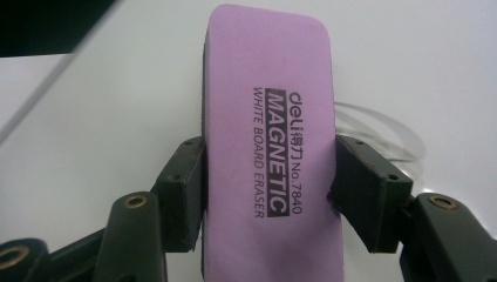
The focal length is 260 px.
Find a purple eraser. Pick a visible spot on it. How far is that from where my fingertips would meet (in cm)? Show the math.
Where the fingertips would meet: pixel (268, 155), depth ≈ 11.2 cm
Purple eraser: pixel (273, 226), depth ≈ 8.5 cm
Ahead = object depth - fingertip depth = 8.5 - 11.2 = -2.7 cm
Right of the fingertips ≈ 0.0 cm
Down from the fingertips ≈ 2.2 cm
Straight-line distance = √(ahead² + right² + down²) = √((-2.7)² + 0.0² + 2.2²) = 3.5 cm
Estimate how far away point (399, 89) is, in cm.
14.2
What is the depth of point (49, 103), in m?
0.175
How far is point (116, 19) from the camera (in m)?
0.180
